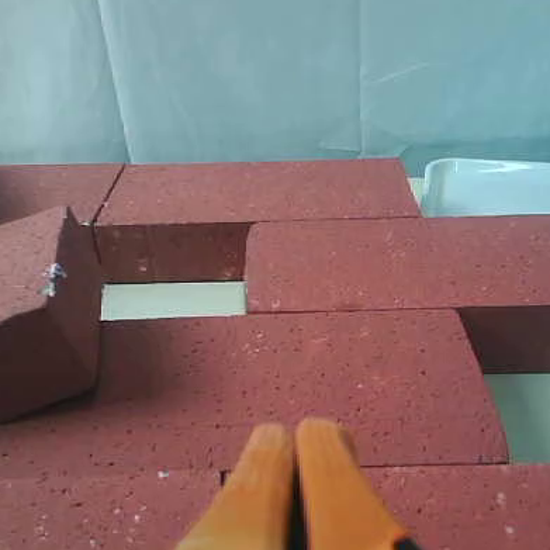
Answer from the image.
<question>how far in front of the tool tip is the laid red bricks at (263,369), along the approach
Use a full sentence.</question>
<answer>Only counting the approach direction, the laid red bricks at (263,369) is forward of the fingertip plane by 21.9 centimeters.</answer>
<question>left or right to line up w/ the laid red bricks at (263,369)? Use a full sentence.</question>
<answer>Relative to my fingers, the laid red bricks at (263,369) is on my left.</answer>
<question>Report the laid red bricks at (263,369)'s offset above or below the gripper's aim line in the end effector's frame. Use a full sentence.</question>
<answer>The up/down offset of the laid red bricks at (263,369) from the tool axis, in the gripper's own frame, is 9.1 centimeters down.</answer>
